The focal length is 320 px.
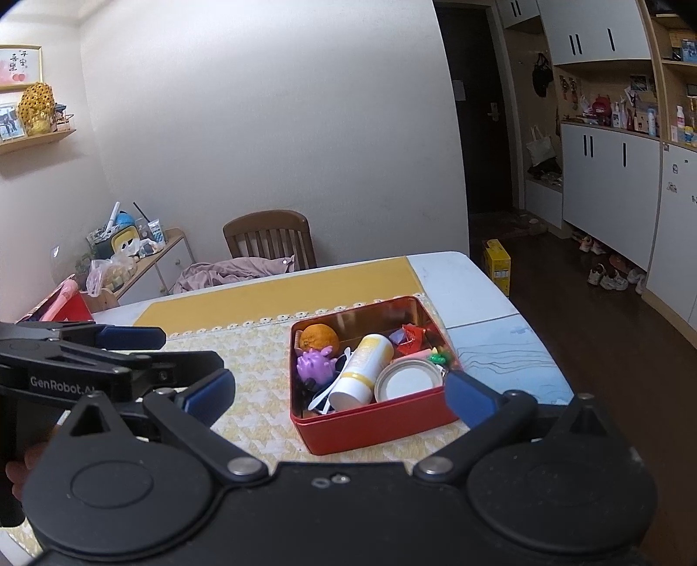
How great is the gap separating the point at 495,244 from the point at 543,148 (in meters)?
1.603

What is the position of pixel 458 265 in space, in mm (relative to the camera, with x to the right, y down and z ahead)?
(241, -67, 639)

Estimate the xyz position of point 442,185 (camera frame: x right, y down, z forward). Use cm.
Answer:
(43.8, -48.8, 130.7)

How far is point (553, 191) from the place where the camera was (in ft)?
7.181

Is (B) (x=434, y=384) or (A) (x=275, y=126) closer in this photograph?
(B) (x=434, y=384)

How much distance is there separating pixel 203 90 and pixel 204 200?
1.634 ft

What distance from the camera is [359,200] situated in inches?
52.64

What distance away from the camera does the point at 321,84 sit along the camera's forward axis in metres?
1.088

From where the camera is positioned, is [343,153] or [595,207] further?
[595,207]

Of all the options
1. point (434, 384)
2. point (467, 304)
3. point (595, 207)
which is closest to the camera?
point (434, 384)

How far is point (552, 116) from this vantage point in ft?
7.022

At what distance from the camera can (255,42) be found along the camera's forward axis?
978 mm

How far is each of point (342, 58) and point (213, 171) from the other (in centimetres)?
72.1

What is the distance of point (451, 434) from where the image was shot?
0.315 meters

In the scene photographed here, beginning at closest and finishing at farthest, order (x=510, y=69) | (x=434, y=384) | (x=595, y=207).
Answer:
(x=434, y=384) → (x=595, y=207) → (x=510, y=69)

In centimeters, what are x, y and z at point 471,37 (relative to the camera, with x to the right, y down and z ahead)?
(117.4, -237.1, 206.4)

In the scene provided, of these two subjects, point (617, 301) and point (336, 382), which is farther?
point (617, 301)

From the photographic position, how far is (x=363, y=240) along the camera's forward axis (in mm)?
1423

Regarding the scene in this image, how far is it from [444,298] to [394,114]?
960 mm

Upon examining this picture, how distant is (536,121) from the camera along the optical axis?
226.6 cm

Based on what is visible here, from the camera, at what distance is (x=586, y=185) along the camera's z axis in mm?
1723

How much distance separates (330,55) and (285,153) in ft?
1.514

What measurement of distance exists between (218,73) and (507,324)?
1364mm
